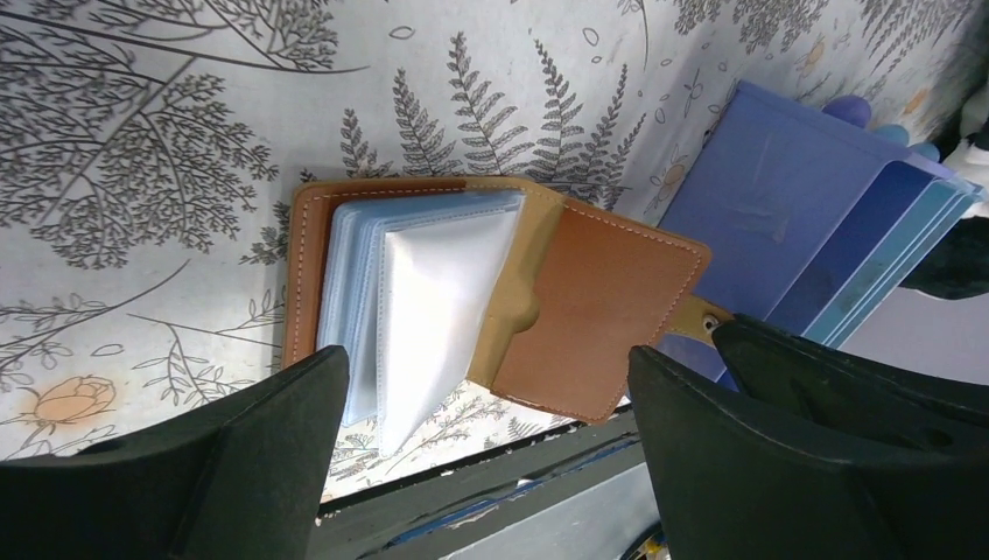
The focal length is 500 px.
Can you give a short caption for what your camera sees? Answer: Open brown card wallet between dark gripper fingers
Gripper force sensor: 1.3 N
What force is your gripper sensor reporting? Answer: My gripper force sensor is reporting 1.3 N.
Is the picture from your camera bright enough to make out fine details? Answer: Yes, the scene is lit well enough that fine details such as stitching can be seen.
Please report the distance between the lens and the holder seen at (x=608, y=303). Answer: 201 millimeters
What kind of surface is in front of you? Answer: A pale surface printed with ferns and flowers
